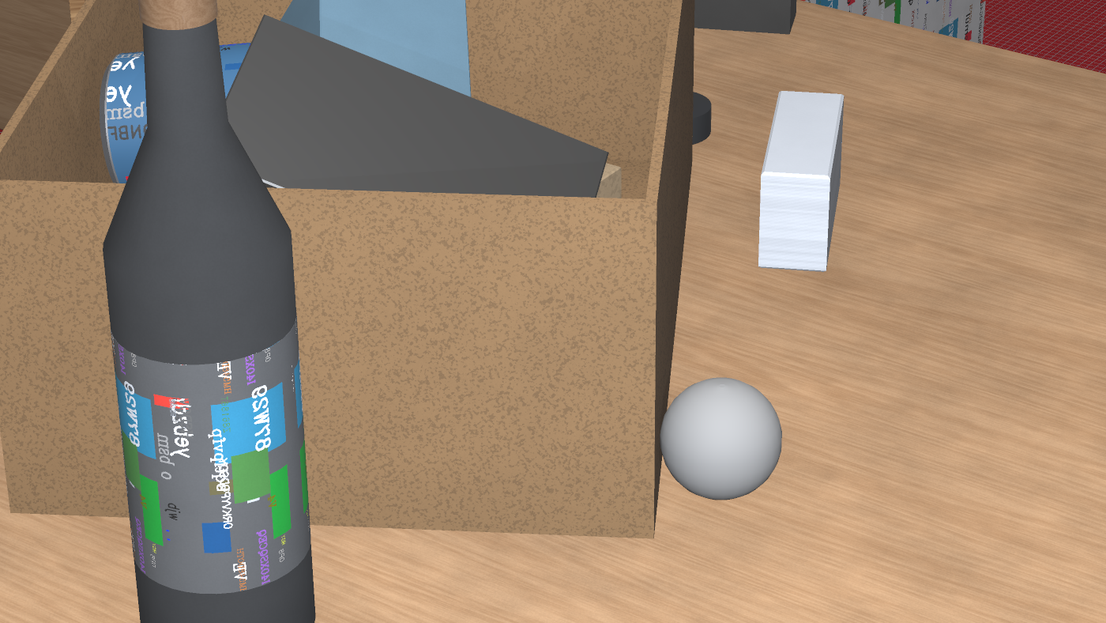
How far away from the viewer does point (440, 560) sit in meters? Leave out the unit.
1.22

How far is the ball at pixel (720, 439) from where the picture was taken in meters? Leave out the unit.
1.23

is the camera less than 3 m away from the block at pixel (801, 181)
Reply YES or NO.
YES.

i need the depth for point (1005, 420)
(Unit: meters) Leave out the unit.
1.33

